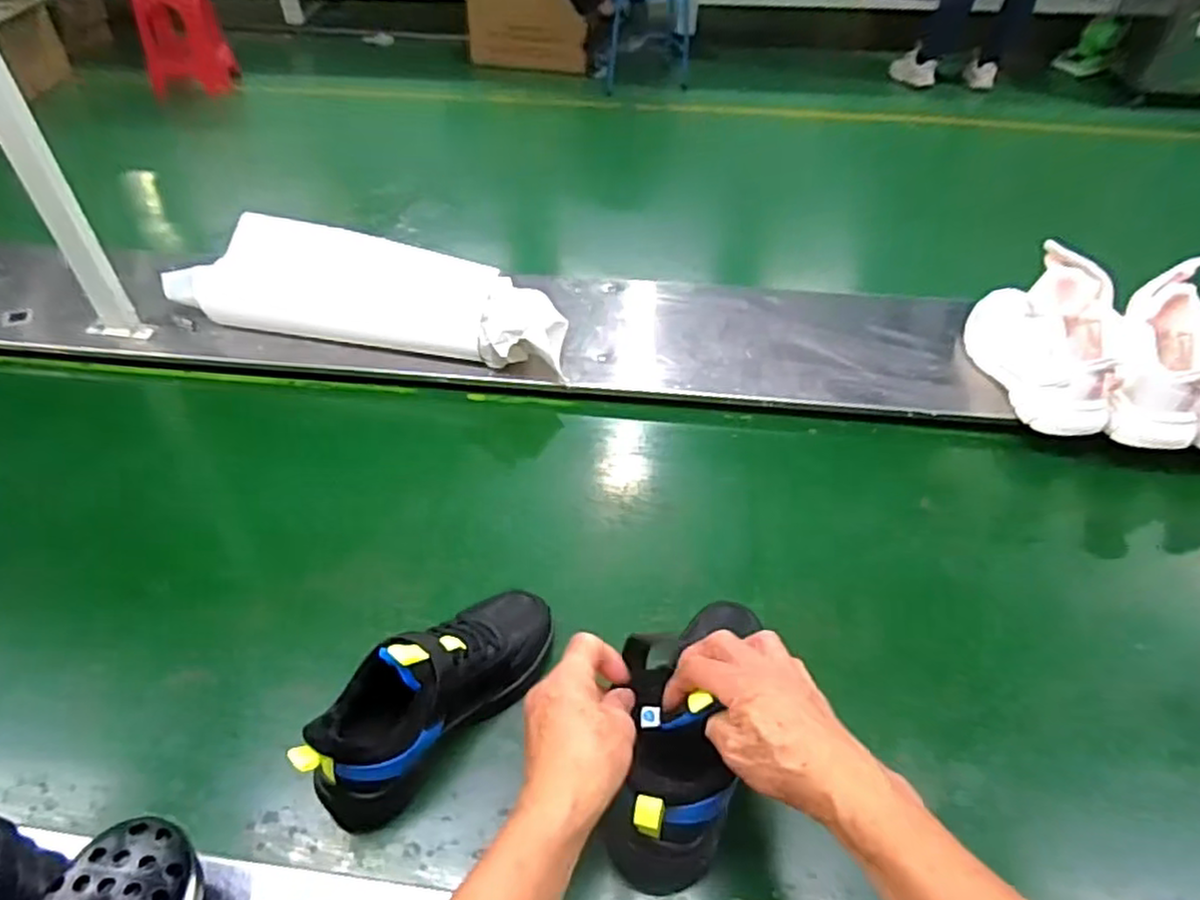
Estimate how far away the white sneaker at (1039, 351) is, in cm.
78.2
